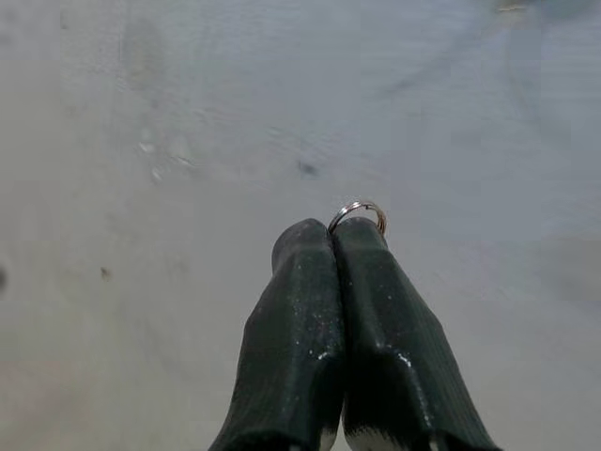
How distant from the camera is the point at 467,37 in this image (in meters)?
0.21

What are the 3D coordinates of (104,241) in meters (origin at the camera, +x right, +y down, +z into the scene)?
(-0.208, 0.021, 0.405)

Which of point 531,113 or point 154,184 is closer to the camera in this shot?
point 531,113

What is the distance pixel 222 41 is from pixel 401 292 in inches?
11.08

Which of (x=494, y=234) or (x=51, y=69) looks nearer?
(x=494, y=234)

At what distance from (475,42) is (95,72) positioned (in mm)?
340

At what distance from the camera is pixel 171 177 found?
34.1 cm

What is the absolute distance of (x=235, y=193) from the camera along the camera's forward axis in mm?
308

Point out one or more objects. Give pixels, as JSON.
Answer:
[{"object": "small metal key ring", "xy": [358, 211]}]

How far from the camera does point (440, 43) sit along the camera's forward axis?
214 millimetres

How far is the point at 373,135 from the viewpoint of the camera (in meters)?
0.24

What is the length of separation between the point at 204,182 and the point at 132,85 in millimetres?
118

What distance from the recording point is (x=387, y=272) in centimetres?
6.9

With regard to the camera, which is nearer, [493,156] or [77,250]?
[493,156]

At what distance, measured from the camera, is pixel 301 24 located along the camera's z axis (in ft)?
0.84

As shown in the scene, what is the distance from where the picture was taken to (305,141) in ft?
0.88

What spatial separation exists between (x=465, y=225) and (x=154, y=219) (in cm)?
27.2

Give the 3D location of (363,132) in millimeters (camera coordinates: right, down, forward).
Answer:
(41, -57, 246)
